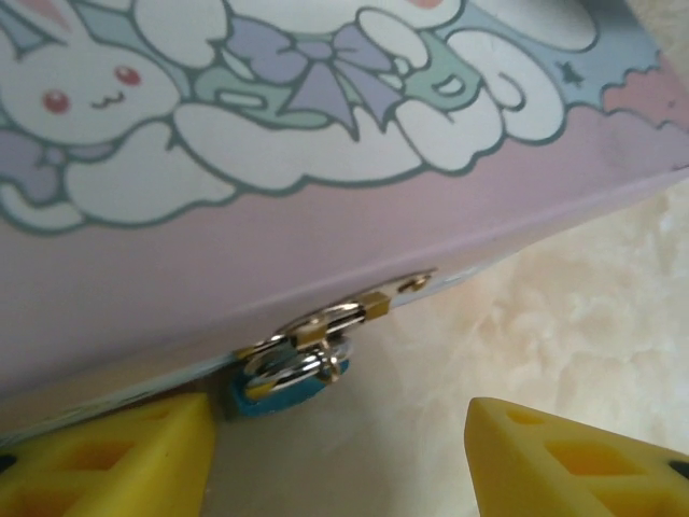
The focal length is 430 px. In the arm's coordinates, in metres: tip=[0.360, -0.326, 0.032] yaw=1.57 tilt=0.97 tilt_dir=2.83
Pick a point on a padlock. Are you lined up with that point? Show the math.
Padlock: pixel (279, 395)
Going straight down, the gripper lands at: (316, 422)
Gap right in the picture ≈ -0.013 m
Gap up in the picture ≈ 0.004 m
Picture right, in the arm's axes = (cos(yaw), sin(yaw)) = (cos(1.57), sin(1.57)) = (0.001, 1.000)
Picture up, in the arm's axes = (-sin(yaw), cos(yaw)) = (-1.000, 0.001)
Move = gap right * picture right + gap up * picture up = -0.013 * (0.001, 1.000) + 0.004 * (-1.000, 0.001) = (-0.004, -0.013) m
Target = tip + move = (0.360, -0.326) + (-0.004, -0.013) = (0.356, -0.339) m
Distance to move = sqrt((-0.004)^2 + (-0.013)^2) = 0.014 m
Lined up (within 0.02 m)? 0.014 < 0.02, so yes
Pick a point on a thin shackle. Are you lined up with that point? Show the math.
Thin shackle: pixel (283, 364)
Going straight down, the gripper lands at: (316, 422)
Gap right in the picture ≈ -0.016 m
Gap up in the picture ≈ 0.008 m
Picture right, in the arm's axes = (cos(yaw), sin(yaw)) = (cos(1.57), sin(1.57)) = (0.001, 1.000)
Picture up, in the arm's axes = (-sin(yaw), cos(yaw)) = (-1.000, 0.001)
Move = gap right * picture right + gap up * picture up = -0.016 * (0.001, 1.000) + 0.008 * (-1.000, 0.001) = (-0.008, -0.016) m
Target = tip + move = (0.360, -0.326) + (-0.008, -0.016) = (0.352, -0.342) m
Distance to move = sqrt((-0.008)^2 + (-0.016)^2) = 0.018 m
Lined up (within 0.02 m)? 0.018 < 0.02, so yes
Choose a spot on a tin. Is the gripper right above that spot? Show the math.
Tin: pixel (324, 237)
Going straight down, the gripper lands at: (316, 422)
Gap right in the picture ≈ -0.025 m
Gap up in the picture ≈ 0.013 m
Picture right, in the arm's axes = (cos(yaw), sin(yaw)) = (cos(1.57), sin(1.57)) = (0.001, 1.000)
Picture up, in the arm's axes = (-sin(yaw), cos(yaw)) = (-1.000, 0.001)
Move = gap right * picture right + gap up * picture up = -0.025 * (0.001, 1.000) + 0.013 * (-1.000, 0.001) = (-0.013, -0.025) m
Target = tip + move = (0.360, -0.326) + (-0.013, -0.025) = (0.347, -0.351) m
Distance to move = sqrt((-0.013)^2 + (-0.025)^2) = 0.028 m
Lined up (within 0.02 m)? 0.028 >= 0.02, so no
